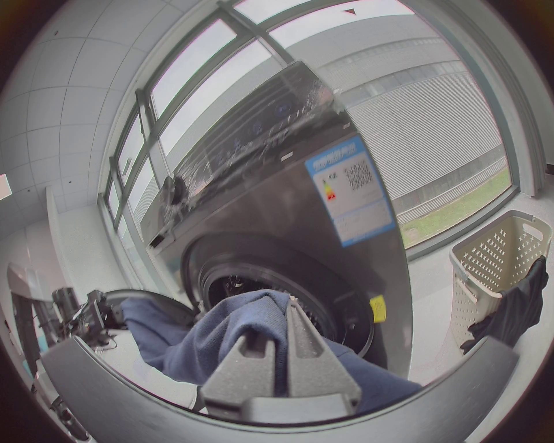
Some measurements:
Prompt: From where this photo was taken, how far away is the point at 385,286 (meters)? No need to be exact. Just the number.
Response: 0.16

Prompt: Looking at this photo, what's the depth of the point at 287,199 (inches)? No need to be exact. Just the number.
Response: 7

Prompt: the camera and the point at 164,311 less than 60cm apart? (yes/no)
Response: yes

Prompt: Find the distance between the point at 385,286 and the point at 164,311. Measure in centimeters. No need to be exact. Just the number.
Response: 48

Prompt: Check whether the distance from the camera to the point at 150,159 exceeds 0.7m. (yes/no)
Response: yes

